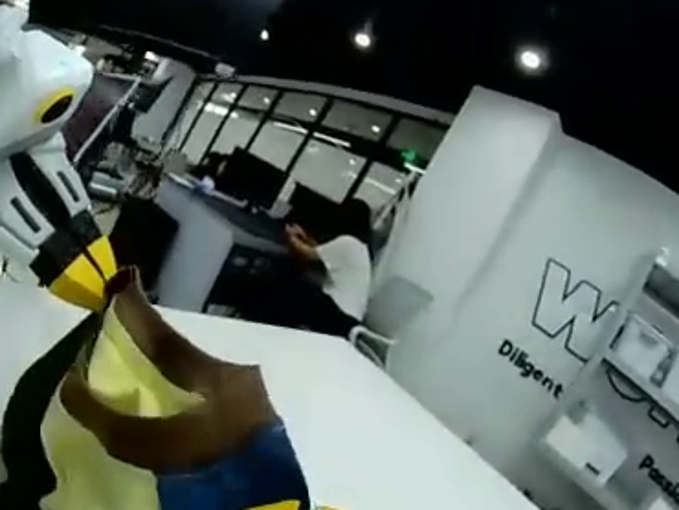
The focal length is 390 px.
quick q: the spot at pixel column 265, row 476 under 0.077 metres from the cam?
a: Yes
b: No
b: No

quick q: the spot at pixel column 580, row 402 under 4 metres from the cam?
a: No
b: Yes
b: Yes

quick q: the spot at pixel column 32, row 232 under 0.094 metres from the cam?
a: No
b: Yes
a: No

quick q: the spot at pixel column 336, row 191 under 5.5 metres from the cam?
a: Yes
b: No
a: Yes

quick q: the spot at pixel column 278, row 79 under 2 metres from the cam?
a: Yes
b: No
b: No

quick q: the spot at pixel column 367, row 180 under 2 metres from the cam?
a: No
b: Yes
a: No

